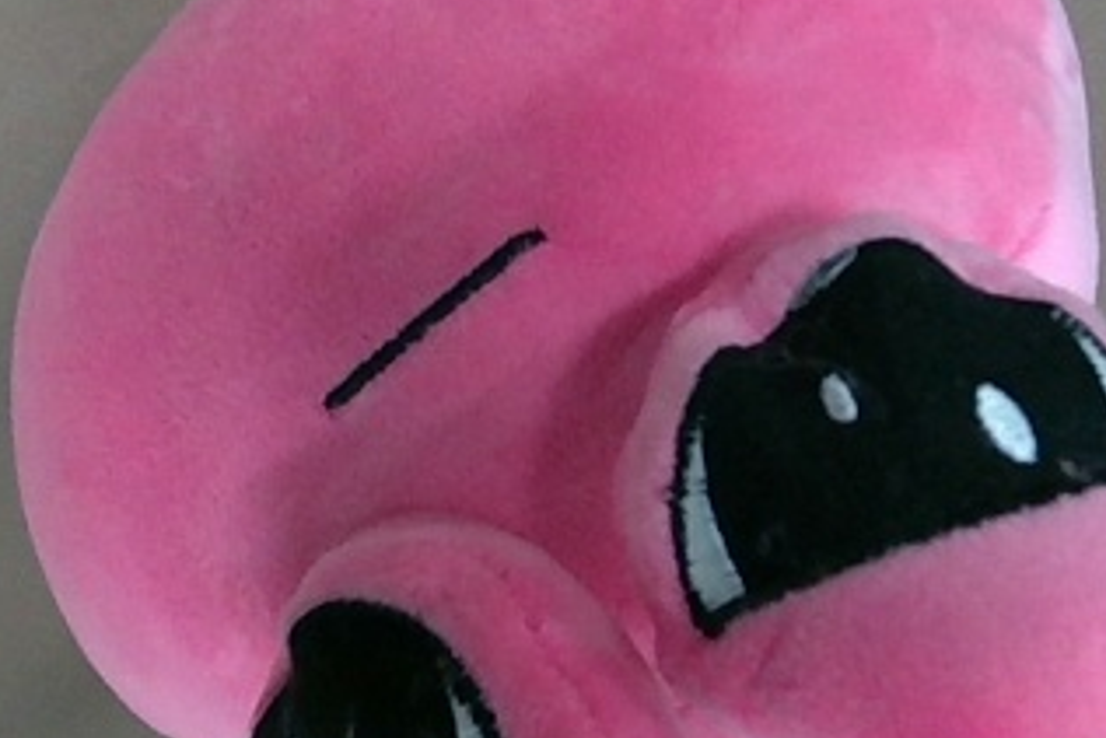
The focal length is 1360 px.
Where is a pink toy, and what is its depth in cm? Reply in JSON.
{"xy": [582, 410], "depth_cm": 15.2}
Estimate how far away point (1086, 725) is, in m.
0.118
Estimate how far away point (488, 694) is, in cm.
13.3
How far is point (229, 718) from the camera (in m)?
0.188
